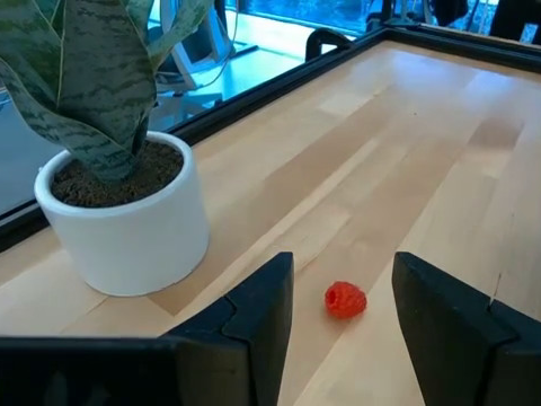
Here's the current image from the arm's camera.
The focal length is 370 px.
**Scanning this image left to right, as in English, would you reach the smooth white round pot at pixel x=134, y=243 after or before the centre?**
before

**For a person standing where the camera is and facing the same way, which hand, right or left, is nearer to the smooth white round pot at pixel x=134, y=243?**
left

